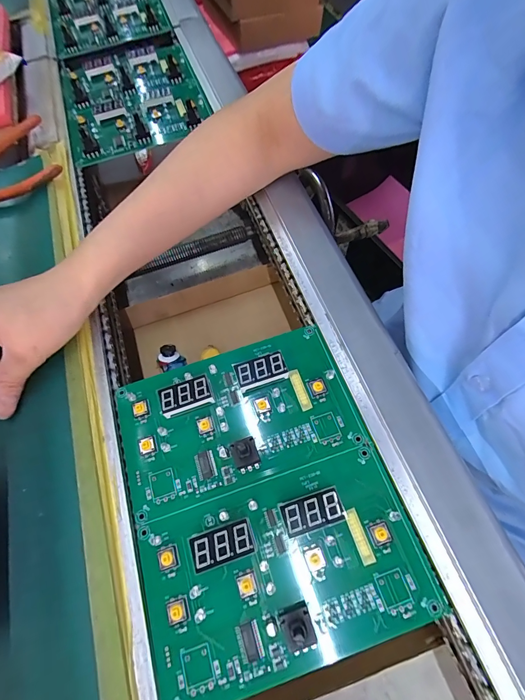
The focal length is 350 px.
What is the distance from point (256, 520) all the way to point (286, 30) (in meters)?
1.227

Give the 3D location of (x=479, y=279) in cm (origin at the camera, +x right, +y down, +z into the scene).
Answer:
(13.5, -4.4, 22.2)

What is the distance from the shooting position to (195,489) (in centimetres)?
24.2

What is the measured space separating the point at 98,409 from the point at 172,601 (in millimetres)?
135

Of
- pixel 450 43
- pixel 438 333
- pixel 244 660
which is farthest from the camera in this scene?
pixel 438 333

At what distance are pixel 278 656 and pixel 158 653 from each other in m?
0.070

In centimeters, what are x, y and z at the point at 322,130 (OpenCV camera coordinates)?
(4.5, -16.6, 26.1)

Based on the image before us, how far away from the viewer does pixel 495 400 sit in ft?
0.758

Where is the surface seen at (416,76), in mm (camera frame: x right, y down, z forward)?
(92, -163, 207)

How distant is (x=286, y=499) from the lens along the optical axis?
9.30 inches

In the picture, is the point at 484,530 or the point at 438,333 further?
the point at 438,333

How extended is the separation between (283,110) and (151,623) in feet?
1.249

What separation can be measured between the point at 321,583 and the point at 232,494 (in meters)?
0.074

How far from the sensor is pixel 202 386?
260 mm

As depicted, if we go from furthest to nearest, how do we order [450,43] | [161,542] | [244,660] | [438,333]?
[438,333] > [161,542] > [244,660] > [450,43]

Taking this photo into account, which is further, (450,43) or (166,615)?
(166,615)

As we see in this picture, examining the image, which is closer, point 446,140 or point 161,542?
point 446,140

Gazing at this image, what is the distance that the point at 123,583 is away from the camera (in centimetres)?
21.7

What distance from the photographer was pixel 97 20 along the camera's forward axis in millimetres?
511

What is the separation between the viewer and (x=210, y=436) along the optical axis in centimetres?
25.5

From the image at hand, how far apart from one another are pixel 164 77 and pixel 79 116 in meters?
0.122

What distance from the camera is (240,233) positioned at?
423mm

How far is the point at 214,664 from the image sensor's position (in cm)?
20.5
